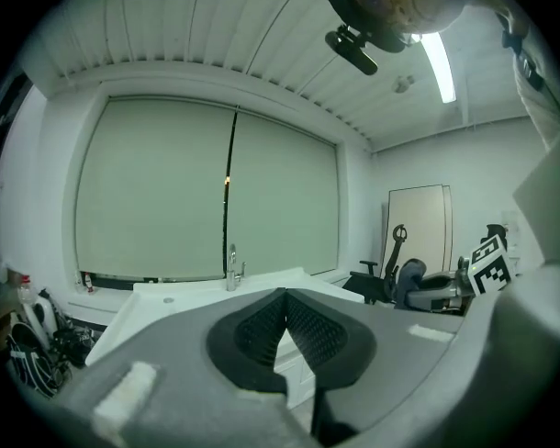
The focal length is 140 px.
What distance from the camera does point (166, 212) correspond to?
106.9 cm

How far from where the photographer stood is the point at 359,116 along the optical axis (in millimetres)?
1700

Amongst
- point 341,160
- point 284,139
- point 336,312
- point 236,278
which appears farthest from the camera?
point 341,160

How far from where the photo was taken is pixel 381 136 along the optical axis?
2091 millimetres

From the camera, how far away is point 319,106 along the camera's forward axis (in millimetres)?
1664

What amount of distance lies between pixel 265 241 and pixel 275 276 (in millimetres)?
718

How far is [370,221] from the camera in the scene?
2.319 m

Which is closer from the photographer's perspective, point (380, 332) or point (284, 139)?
point (380, 332)

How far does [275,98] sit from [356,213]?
2027mm

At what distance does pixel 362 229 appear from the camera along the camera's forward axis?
2.170m

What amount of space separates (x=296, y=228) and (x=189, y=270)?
1.280 m

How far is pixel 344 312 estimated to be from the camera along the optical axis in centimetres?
6.9

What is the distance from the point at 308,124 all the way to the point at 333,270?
87.88 inches

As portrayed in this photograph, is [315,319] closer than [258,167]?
Yes

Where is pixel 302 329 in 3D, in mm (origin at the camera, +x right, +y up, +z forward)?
(15, -72, 81)

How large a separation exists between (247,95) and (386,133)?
252.9cm

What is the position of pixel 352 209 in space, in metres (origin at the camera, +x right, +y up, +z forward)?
(1.157, 0.224, 2.037)

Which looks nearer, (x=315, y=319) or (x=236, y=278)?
(x=315, y=319)

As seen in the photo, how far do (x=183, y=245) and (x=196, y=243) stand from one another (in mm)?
131

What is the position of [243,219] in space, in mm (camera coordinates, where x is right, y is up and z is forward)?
(-377, 43, 1414)

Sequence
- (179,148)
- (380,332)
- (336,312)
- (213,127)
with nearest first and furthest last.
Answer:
(380,332) → (336,312) → (179,148) → (213,127)

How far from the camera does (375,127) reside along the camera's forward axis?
187.0 centimetres

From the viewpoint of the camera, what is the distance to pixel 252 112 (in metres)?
1.439
